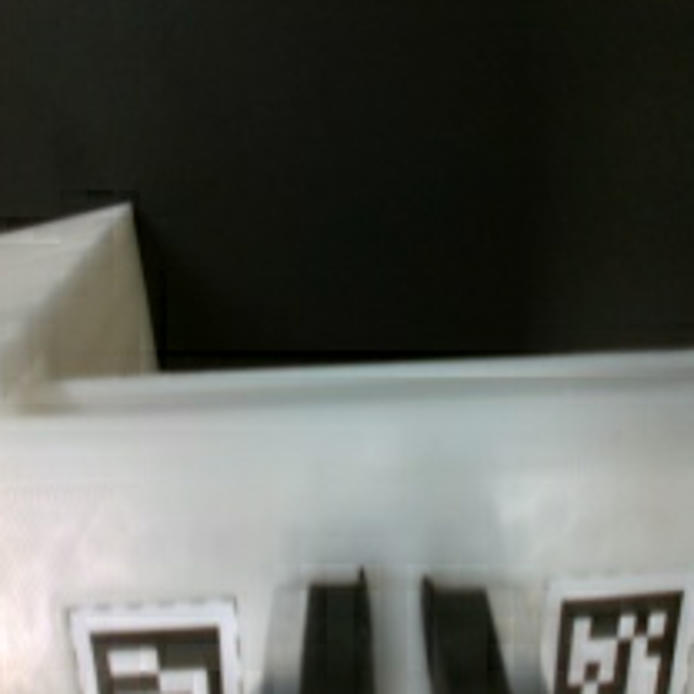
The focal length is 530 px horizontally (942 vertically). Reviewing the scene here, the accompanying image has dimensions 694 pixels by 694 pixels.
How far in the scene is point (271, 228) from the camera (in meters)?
0.13

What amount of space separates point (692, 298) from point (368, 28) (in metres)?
0.10

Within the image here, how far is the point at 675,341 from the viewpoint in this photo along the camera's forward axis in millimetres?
141

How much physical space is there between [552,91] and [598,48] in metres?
0.01

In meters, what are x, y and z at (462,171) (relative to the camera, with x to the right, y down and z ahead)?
(0.028, -0.024, 0.129)

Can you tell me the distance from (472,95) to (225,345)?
70mm

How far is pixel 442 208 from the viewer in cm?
13.1

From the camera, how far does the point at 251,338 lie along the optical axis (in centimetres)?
13.5

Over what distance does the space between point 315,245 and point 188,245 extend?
3.1cm

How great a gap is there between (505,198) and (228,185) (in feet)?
0.22

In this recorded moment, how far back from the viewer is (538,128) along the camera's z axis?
0.13 meters

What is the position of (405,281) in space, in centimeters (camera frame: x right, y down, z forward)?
(1.5, -0.9, 13.4)

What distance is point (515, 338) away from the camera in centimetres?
13.9

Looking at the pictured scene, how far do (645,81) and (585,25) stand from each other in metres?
0.02

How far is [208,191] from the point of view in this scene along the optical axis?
0.417 ft

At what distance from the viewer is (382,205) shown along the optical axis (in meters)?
0.13

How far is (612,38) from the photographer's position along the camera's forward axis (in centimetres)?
12.4

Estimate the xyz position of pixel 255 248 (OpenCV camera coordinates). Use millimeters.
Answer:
(-23, -14, 130)
